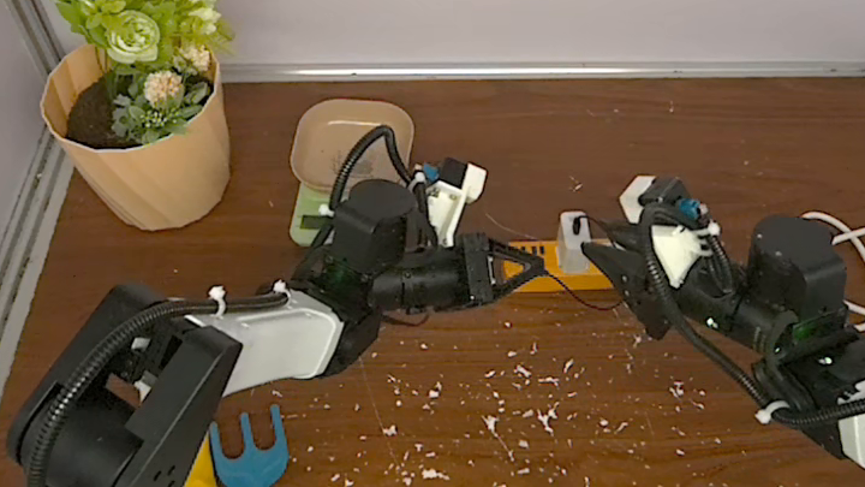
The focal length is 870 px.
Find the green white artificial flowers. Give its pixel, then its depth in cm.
(149, 15), 92.0 cm
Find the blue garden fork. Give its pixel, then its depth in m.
(251, 465), 0.870 m
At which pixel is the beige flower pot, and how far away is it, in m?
(151, 138), 0.921 m
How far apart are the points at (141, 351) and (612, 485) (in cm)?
52.4
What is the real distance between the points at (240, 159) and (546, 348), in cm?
45.5
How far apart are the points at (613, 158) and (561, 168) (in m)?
0.073
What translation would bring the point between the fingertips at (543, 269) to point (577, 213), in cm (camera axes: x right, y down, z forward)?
5.0, -4.9, 9.6
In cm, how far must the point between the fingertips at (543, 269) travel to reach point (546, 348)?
14.2
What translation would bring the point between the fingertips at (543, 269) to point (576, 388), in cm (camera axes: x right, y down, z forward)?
4.4, 13.7, 6.9
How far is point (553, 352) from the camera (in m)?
0.965
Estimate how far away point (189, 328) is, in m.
0.550
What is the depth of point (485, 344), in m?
0.972
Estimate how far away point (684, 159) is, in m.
1.141
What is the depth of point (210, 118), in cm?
95.2
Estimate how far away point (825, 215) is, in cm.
107.4
